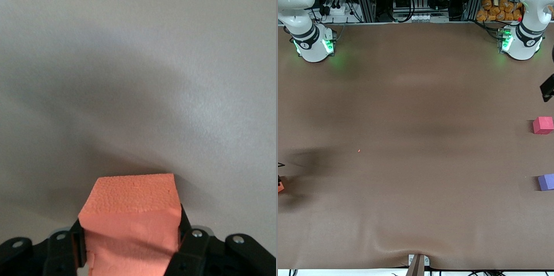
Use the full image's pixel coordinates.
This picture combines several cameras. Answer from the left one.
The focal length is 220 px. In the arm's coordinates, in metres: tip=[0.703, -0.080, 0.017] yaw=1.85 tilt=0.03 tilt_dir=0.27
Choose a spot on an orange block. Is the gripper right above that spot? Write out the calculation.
Orange block: at (130, 209)
Where the gripper would land: (135, 219)
Gap right in the picture ≈ 0.000 m
Gap up in the picture ≈ 0.024 m
Picture right, in the arm's axes = (cos(yaw), sin(yaw)) = (cos(1.85), sin(1.85)) = (-0.276, 0.961)
Picture up, in the arm's axes = (-sin(yaw), cos(yaw)) = (-0.961, -0.276)
Move = gap right · picture right + gap up · picture up = 0.000 · (-0.276, 0.961) + 0.024 · (-0.961, -0.276) = (-0.023, -0.007) m
Target = tip + move = (0.703, -0.080) + (-0.023, -0.007) = (0.680, -0.087) m
Length of the move = √((-0.023)² + (-0.007)²) = 0.024 m
Lined up (within 0.02 m)? 0.024 ≥ 0.02, so no
